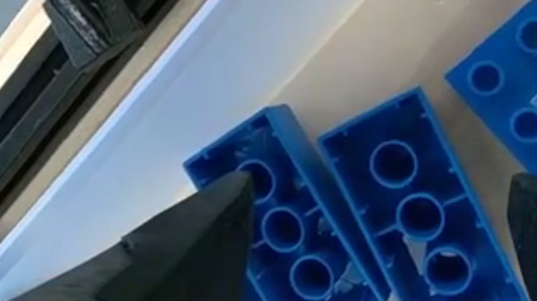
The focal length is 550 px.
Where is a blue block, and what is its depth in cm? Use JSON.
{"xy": [425, 225], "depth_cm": 14.8}
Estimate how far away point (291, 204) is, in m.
0.155
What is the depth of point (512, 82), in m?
0.142
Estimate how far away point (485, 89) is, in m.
0.143
